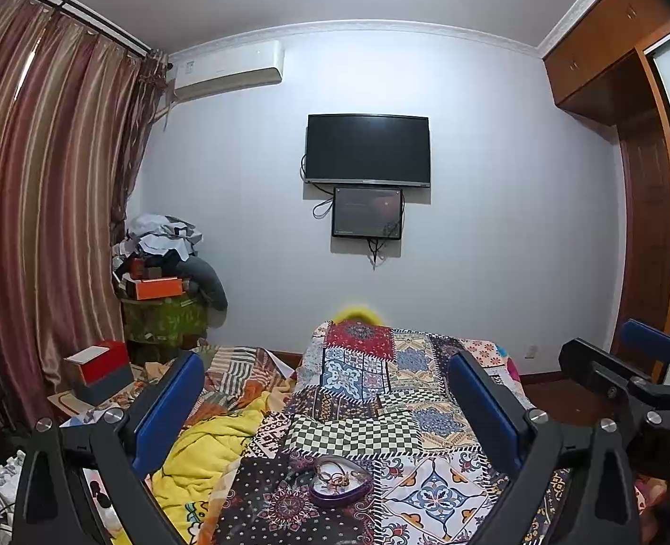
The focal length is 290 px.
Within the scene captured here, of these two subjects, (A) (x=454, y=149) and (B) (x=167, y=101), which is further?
(B) (x=167, y=101)

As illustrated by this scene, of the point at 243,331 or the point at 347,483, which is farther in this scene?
the point at 243,331

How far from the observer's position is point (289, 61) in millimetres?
1617

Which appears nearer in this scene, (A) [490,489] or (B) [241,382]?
(A) [490,489]

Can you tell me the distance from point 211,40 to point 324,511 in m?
2.69

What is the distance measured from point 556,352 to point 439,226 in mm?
1327

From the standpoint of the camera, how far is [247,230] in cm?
177.1

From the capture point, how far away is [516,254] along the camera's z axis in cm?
159.7

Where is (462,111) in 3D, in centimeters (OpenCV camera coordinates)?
(82.6, -102.8, 153.7)

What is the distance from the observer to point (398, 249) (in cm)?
168.6

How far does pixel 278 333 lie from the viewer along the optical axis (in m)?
1.83

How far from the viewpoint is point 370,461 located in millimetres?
441

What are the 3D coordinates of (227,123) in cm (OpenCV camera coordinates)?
(-72.7, -102.2, 171.4)

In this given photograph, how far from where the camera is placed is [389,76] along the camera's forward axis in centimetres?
156.2

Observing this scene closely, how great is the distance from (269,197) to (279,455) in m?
1.54

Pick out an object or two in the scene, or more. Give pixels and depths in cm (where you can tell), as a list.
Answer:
- yellow blanket [212,459]: 45.6 cm
- bed before striped curtains [17,212]
- patchwork quilt [425,440]: 48.5 cm
- cluttered stand [164,297]: 141.3 cm
- purple heart-shaped jewelry box [340,483]: 37.3 cm
- wooden wardrobe [648,202]

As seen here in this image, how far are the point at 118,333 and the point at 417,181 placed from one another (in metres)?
2.01

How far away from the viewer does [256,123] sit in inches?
66.62
